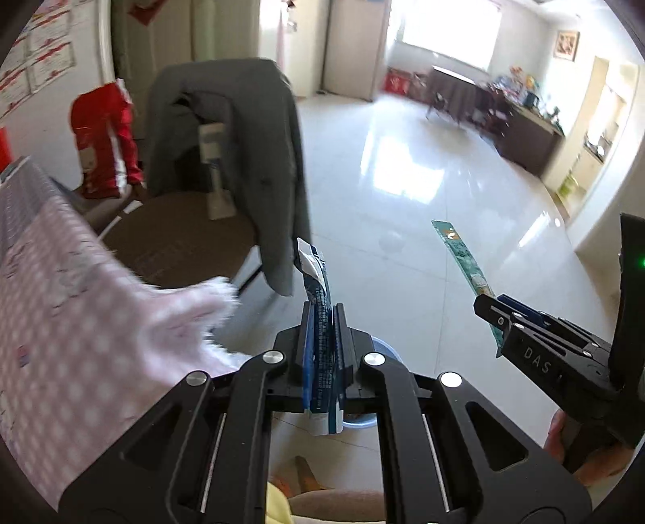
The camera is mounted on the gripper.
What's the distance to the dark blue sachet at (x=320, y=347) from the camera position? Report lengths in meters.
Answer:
0.097 meters
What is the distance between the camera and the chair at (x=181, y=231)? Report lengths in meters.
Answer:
0.570 meters
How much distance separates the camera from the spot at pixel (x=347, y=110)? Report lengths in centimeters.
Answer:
243.5 centimeters
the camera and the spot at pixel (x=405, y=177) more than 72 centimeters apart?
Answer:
Yep
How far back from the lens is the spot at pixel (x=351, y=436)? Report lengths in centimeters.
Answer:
63.2 centimeters
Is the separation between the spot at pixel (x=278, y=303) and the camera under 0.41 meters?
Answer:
Nope
